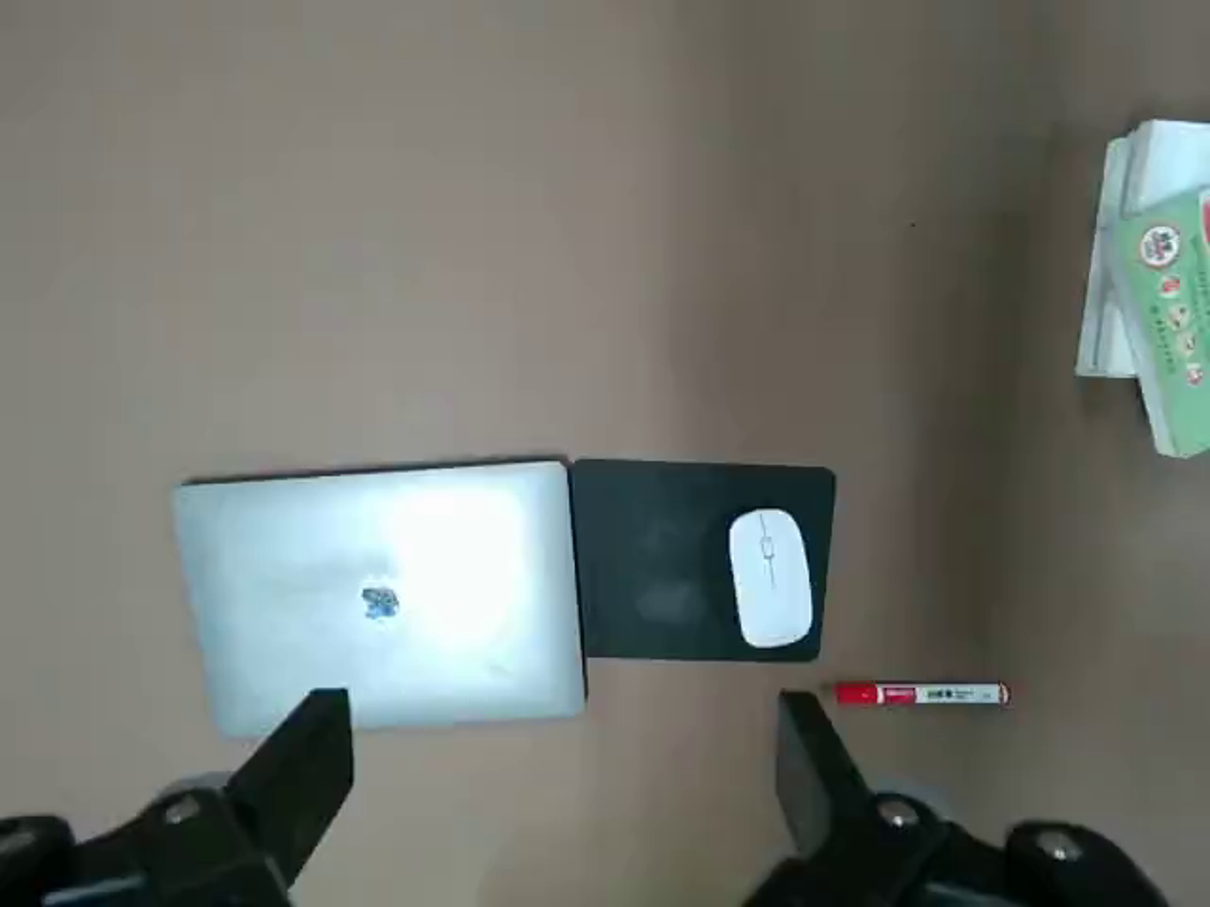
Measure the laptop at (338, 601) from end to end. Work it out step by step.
Real span: about 30.5 cm
Edges: (194, 611), (575, 587)
Span in pixels = sqrt((575 - 194)^2 + (611 - 587)^2) = 382 px
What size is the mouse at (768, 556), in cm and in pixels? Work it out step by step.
Real span: about 11.1 cm
Edges: (761, 508), (781, 645)
Span in pixels = sqrt((781 - 761)^2 + (645 - 508)^2) = 138 px
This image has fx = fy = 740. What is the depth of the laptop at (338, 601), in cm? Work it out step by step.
Depth = focal length * real span / span in pixels = 740 * 30.5 / 382 = 59.1 cm
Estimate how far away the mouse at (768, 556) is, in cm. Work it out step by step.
Depth = focal length * real span / span in pixels = 740 * 11.1 / 138 = 59.5 cm
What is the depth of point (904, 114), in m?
0.529
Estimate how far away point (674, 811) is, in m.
0.627
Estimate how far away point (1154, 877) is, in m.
0.646
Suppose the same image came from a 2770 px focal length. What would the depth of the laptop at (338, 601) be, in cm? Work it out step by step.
Depth = focal length * real span / span in pixels = 2770 * 30.5 / 382 = 221.2 cm
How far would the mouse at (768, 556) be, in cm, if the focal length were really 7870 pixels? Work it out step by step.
Depth = focal length * real span / span in pixels = 7870 * 11.1 / 138 = 633.0 cm
